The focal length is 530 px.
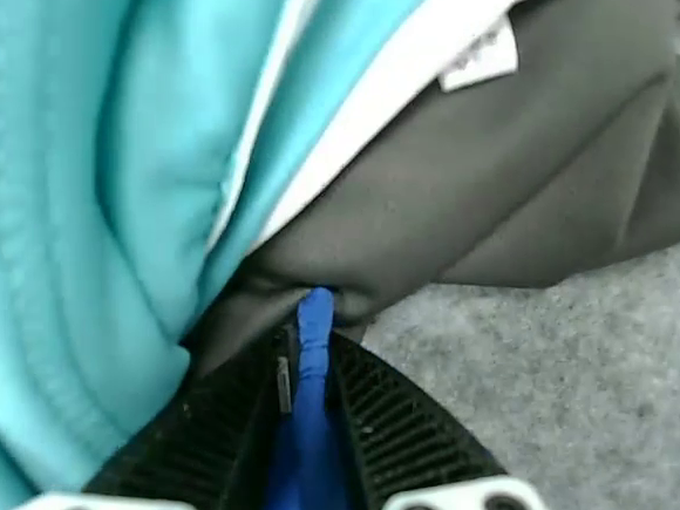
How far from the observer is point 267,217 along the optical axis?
9.4 centimetres

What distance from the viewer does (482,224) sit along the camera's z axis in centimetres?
10.1

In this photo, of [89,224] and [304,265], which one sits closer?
[89,224]

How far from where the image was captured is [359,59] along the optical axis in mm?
82

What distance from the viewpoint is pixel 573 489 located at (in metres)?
0.145

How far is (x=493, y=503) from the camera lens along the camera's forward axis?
0.075 m

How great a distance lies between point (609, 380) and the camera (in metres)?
0.139

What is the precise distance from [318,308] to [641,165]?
0.068 metres

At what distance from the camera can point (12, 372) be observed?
6.6 centimetres

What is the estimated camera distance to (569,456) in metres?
0.143

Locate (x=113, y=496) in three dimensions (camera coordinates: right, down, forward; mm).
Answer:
(-33, 35, 76)

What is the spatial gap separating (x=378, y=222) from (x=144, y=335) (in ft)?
0.148

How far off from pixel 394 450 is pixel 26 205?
0.065 meters

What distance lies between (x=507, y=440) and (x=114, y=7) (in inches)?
5.12

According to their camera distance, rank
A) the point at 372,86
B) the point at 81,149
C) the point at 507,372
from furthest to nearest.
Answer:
1. the point at 507,372
2. the point at 372,86
3. the point at 81,149

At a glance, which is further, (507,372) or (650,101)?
(507,372)

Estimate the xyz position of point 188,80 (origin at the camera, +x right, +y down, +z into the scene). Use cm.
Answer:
(-2.1, -2.4, 7.4)

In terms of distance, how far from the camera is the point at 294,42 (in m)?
0.081

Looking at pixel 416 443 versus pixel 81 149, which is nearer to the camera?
pixel 81 149

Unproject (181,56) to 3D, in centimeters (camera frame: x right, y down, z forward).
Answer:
(-2.2, -2.7, 7.2)

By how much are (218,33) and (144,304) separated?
41 mm

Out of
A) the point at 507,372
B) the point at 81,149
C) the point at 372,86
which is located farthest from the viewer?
the point at 507,372
